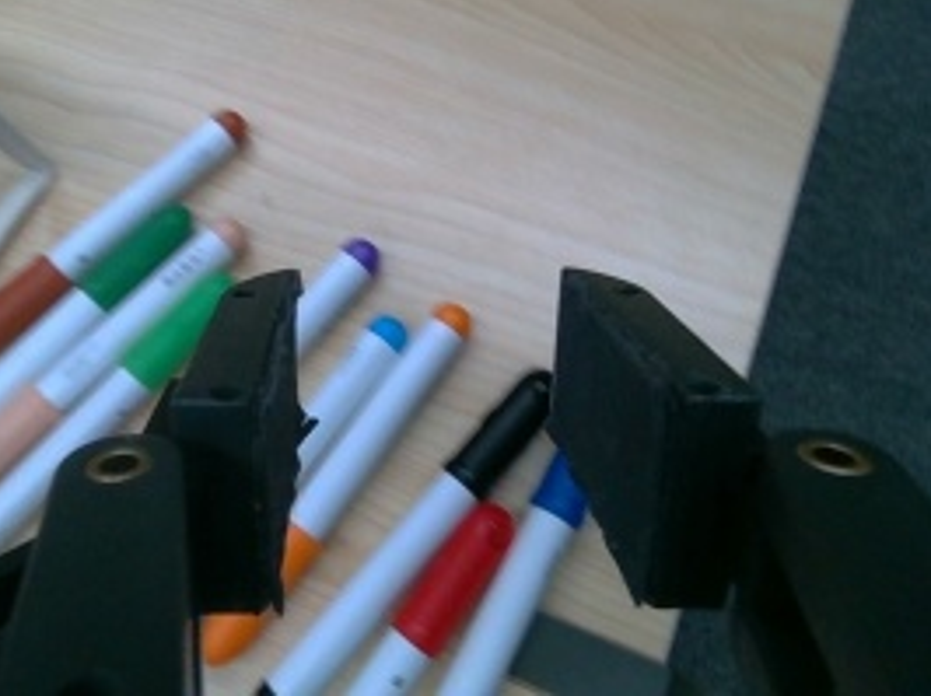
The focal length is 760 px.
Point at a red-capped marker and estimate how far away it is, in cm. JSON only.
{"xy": [439, 603], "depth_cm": 22.3}
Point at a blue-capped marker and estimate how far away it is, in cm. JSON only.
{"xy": [551, 519], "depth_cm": 23.1}
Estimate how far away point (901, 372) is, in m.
0.879
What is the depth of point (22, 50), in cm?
32.8
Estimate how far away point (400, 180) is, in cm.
29.0
